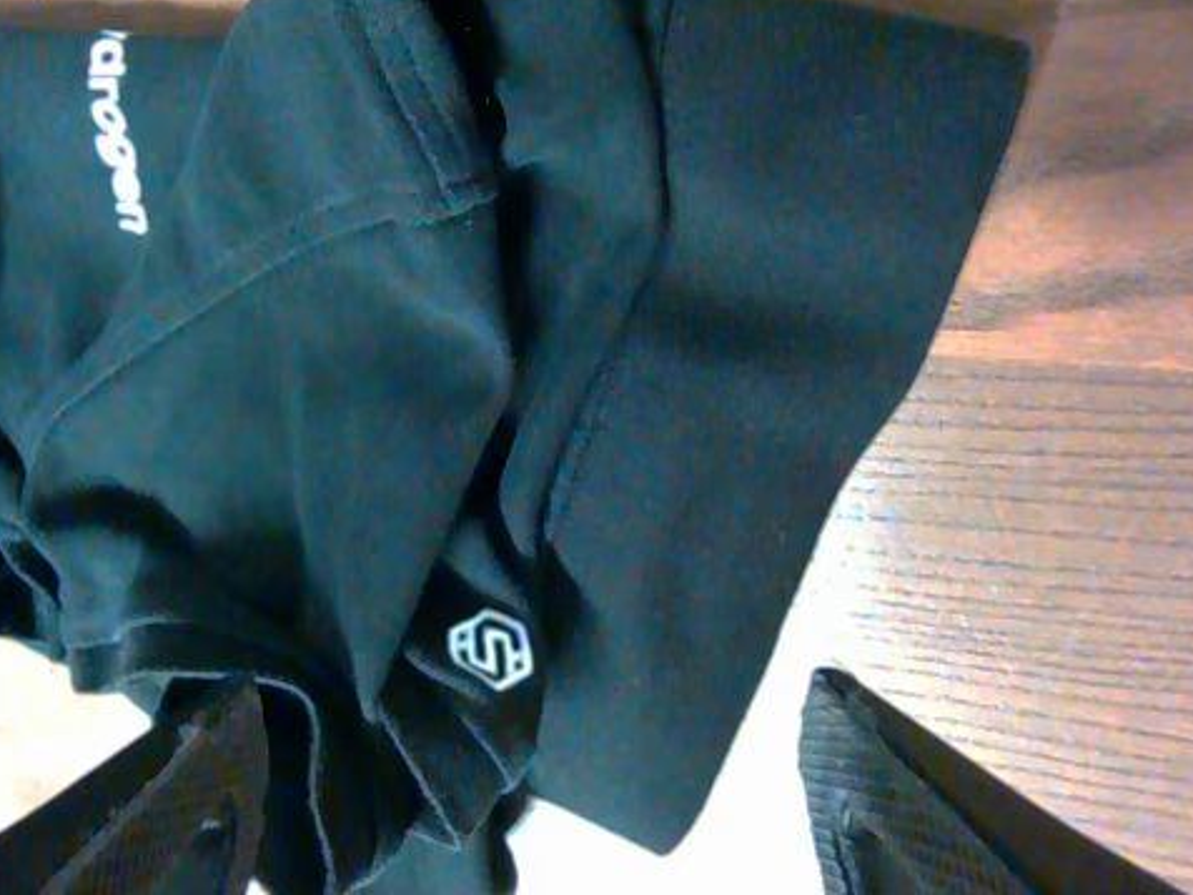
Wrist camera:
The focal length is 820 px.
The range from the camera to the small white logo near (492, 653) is 17.5 cm.
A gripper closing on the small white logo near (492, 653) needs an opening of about 1.6 cm.
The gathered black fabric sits 18.5 cm from the camera.
